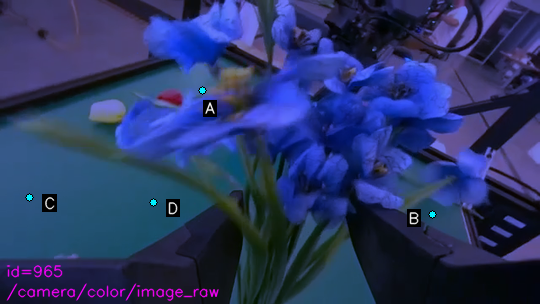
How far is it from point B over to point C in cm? Somewhere around 62.9 centimeters.
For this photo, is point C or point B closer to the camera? Pretty sure it's point C.
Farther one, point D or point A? It would be point A.
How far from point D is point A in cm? Approximately 31.0 centimeters.
